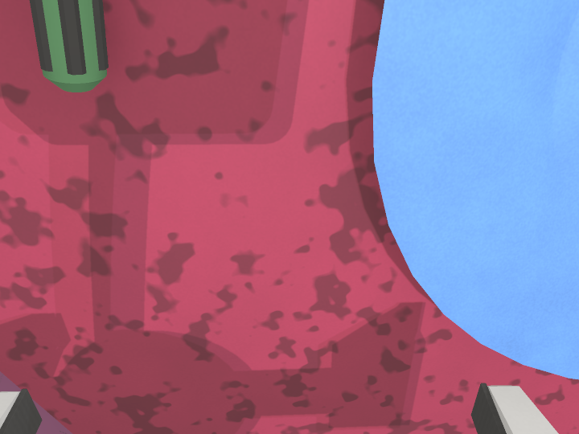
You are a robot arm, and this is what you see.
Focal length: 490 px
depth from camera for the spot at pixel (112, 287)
14.8 cm
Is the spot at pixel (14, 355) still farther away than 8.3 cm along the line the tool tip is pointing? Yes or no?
no
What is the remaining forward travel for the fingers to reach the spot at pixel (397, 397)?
4.2 cm
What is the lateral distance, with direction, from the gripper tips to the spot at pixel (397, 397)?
right 4.9 cm
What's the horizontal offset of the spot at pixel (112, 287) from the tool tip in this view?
left 4.5 cm
